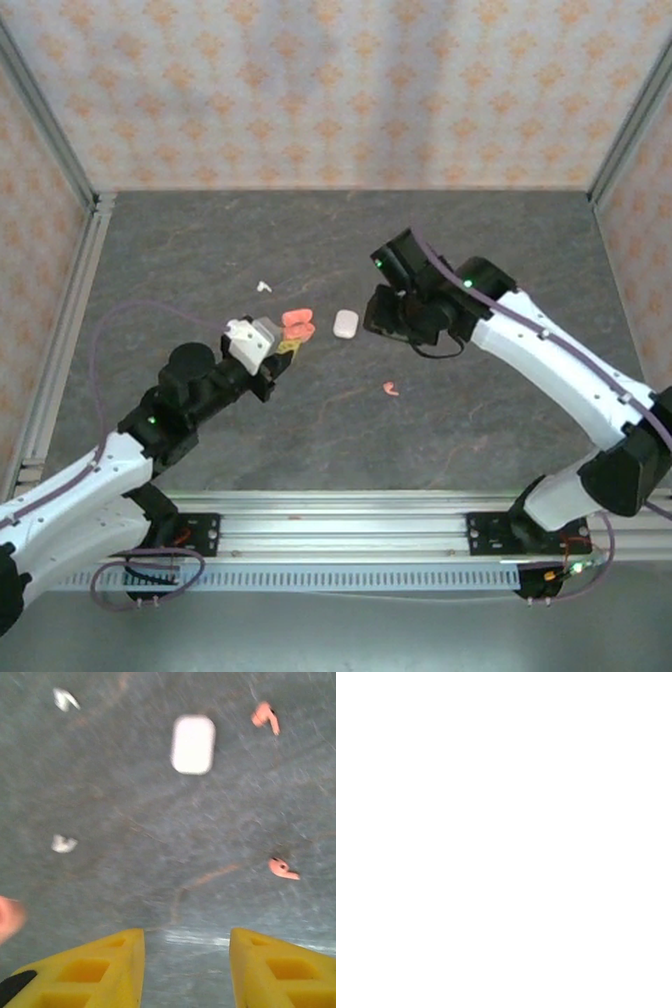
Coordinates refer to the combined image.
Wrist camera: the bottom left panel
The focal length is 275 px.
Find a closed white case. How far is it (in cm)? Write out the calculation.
Location: (192, 744)
Endpoints: (190, 774), (195, 714)
Apparent span = √((195 − 190)² + (774 − 714)²) = 60 px
Real span ≈ 6.2 cm
Depth = focal length × real span / apparent span = 275 × 6.2 / 60 = 28.4 cm
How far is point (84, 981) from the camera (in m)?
0.072
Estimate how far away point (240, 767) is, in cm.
29.1
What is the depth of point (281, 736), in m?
0.275
